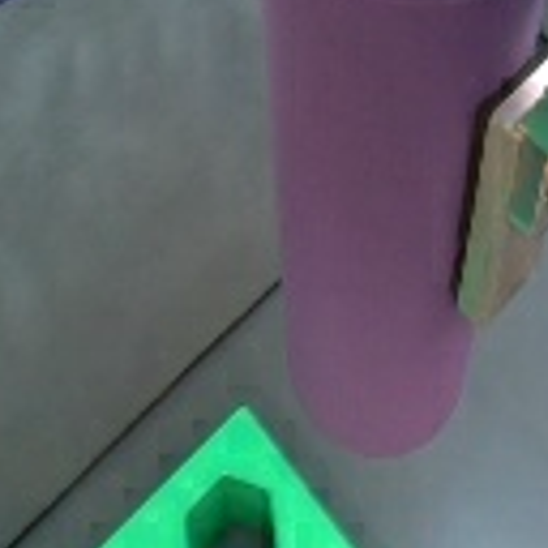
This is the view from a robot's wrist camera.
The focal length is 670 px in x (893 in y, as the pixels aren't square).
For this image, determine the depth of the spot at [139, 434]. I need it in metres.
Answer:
approximately 0.459 metres
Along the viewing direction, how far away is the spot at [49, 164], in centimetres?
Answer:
approximately 42.6 centimetres
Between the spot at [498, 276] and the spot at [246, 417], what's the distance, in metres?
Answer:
approximately 0.292 metres
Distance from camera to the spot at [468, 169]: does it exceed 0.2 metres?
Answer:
no
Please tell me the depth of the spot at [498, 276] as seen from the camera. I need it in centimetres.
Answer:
approximately 12.2 centimetres
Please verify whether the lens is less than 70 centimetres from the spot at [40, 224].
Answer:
yes
